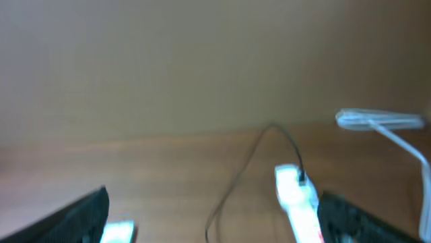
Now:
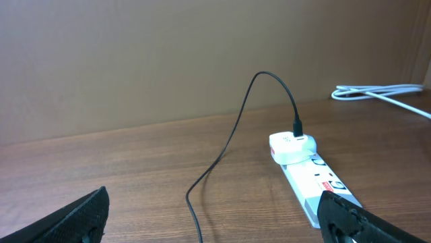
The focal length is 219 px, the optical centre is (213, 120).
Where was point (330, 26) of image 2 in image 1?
[345, 61]
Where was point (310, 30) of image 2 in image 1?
[324, 64]
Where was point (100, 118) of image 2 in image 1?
[121, 130]
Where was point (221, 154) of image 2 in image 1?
[233, 184]
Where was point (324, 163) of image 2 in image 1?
hidden
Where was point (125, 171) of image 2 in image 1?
[149, 193]
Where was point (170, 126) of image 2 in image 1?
[185, 142]
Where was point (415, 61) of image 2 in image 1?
[422, 95]
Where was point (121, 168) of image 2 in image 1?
[145, 189]
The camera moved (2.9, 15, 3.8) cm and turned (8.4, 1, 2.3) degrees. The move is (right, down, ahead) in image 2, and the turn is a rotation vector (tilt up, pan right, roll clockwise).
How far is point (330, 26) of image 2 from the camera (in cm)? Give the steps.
In image 1: (345, 61)
Lens distortion: small
With the camera's turn undone = (345, 61) rotated by (-8.4, -1, -2.3) degrees = (334, 90)
Shift in y = 90 - 26 = 64 px
Pixels from centre = 90 - 120 = -30 px
Depth = (focal length * move down - pixels from centre * move ahead) / shift = (219 * 15 - (-30) * 3.8) / 64 = (3285 - (-114)) / 64 = 3399 / 64 = 53.1 cm
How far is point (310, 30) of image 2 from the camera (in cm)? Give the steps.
In image 1: (324, 64)
Lens distortion: small
With the camera's turn undone = (324, 64) rotated by (-8.4, -1, -2.3) degrees = (315, 93)
Shift in y = 93 - 30 = 63 px
Pixels from centre = 93 - 120 = -27 px
Depth = (focal length * move down - pixels from centre * move ahead) / shift = (219 * 15 - (-27) * 3.8) / 63 = (3285 - (-102.6)) / 63 = 3387.6 / 63 = 53.8 cm
